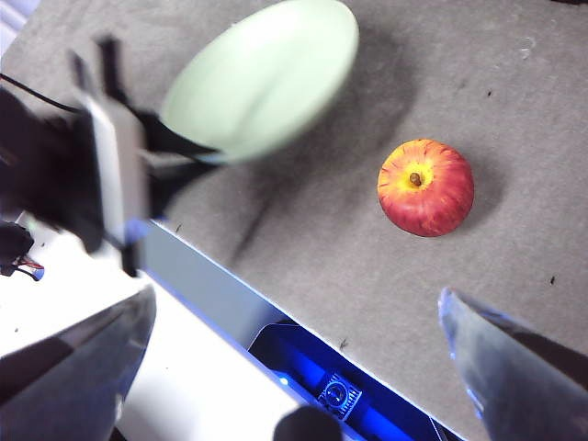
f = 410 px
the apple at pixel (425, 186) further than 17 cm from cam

Yes.

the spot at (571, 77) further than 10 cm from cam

Yes.

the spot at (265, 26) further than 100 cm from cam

No.

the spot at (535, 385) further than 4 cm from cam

Yes.

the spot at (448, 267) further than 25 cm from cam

Yes.

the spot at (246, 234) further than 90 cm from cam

No.

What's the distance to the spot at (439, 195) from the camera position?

28.6 cm.

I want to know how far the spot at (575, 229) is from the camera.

30.3 cm.

